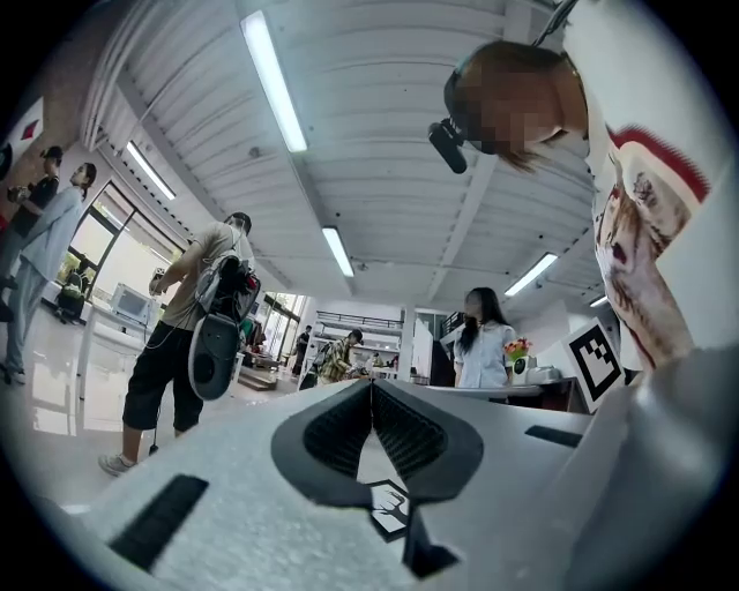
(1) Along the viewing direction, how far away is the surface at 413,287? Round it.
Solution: 393 centimetres
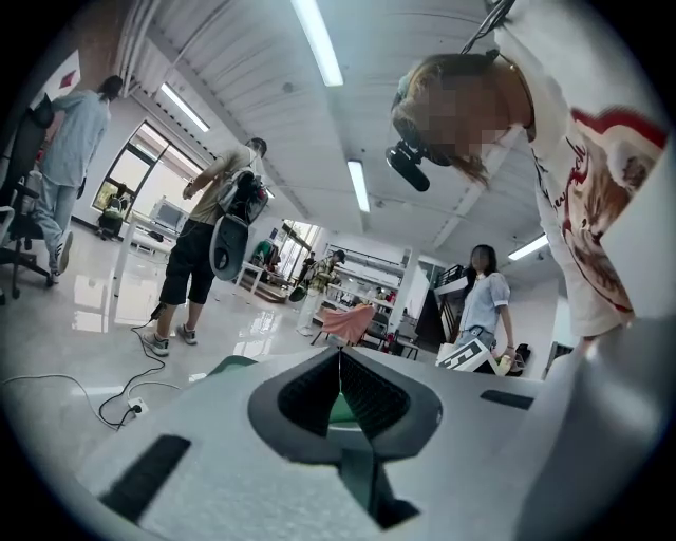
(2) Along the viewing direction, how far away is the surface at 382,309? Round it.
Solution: 360 centimetres
